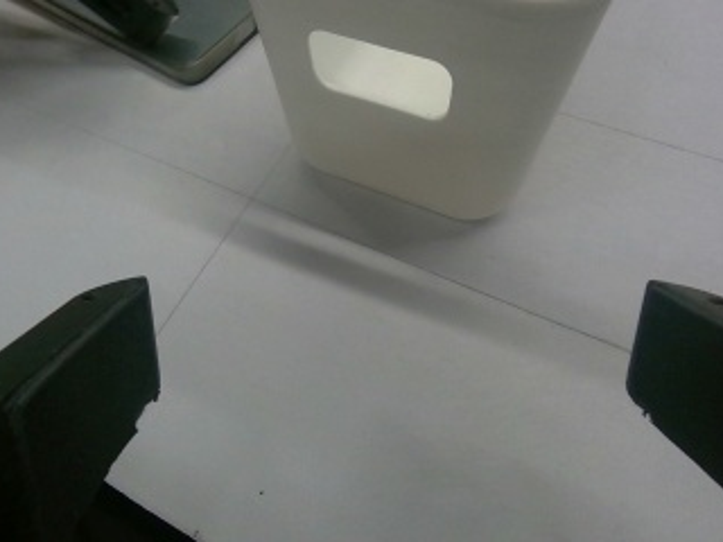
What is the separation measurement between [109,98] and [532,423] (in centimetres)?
22.3

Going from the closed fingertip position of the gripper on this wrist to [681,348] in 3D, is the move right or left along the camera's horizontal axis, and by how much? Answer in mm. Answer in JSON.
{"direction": "right", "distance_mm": 48}

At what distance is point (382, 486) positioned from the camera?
14.8cm

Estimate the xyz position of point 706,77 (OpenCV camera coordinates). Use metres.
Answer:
(0.151, -0.085, 0.219)

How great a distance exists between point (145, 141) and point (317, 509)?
0.540 ft

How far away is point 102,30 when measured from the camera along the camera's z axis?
9.43 inches

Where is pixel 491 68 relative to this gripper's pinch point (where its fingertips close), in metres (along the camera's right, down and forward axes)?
(0.026, -0.054, 0.004)

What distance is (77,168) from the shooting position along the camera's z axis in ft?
0.67

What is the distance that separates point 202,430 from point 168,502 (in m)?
0.02

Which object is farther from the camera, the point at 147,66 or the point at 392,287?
the point at 147,66

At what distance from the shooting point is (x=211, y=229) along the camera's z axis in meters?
0.19

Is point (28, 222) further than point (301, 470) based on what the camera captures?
Yes

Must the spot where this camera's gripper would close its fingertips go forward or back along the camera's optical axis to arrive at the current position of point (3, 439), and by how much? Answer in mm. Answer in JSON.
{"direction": "back", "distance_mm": 60}

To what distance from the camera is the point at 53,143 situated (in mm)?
212

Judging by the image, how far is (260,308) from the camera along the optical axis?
174 millimetres

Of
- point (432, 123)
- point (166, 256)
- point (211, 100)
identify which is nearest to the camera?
point (432, 123)

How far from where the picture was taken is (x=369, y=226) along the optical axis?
188 millimetres

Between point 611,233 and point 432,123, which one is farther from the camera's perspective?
point 611,233

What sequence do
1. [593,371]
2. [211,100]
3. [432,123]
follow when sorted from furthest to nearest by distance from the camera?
[211,100]
[593,371]
[432,123]

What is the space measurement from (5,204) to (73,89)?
0.07 meters

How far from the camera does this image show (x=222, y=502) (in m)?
0.15

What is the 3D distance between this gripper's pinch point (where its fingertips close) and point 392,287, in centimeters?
6.5

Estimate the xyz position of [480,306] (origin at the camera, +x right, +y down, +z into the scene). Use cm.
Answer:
(4.1, 1.2, 17.3)

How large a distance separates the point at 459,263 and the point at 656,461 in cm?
8.6

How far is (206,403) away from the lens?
0.16 metres

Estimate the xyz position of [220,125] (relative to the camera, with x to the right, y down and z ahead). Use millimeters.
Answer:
(-62, -64, 213)

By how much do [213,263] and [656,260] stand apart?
162mm
